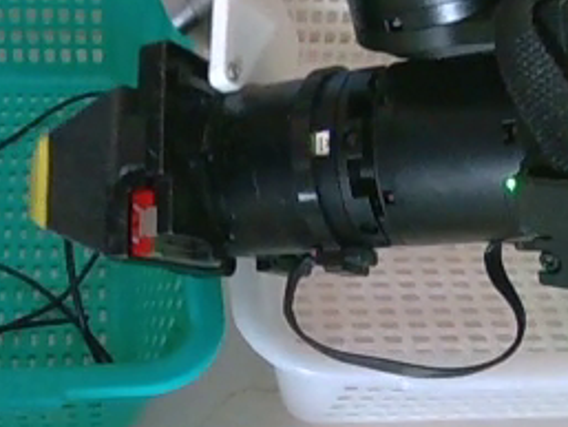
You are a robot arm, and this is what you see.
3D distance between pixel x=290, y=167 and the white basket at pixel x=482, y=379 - 131 millimeters
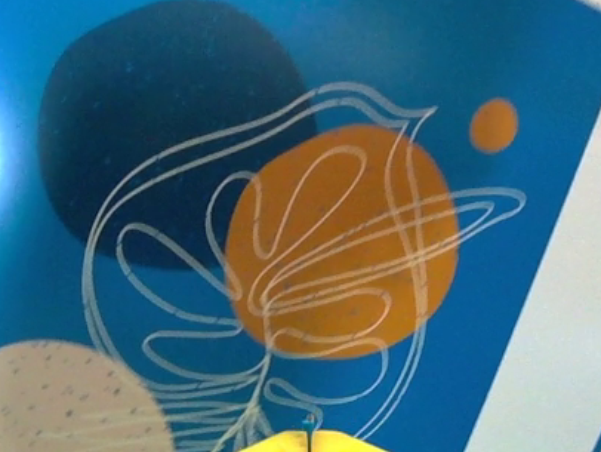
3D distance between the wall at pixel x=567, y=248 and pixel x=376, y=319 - 155 millimeters
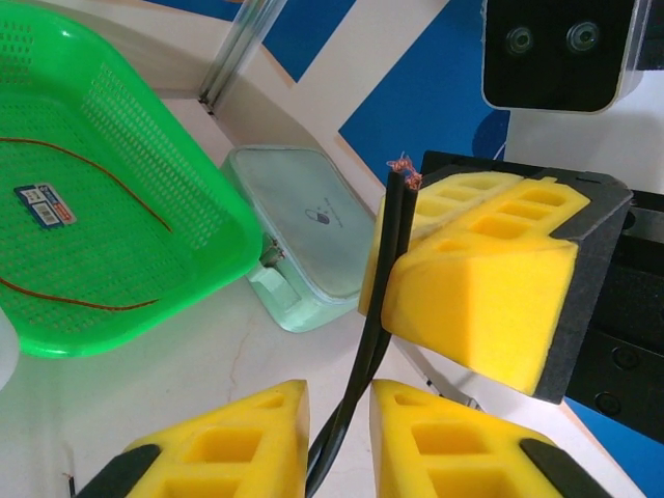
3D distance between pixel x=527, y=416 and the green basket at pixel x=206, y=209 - 594 millimeters
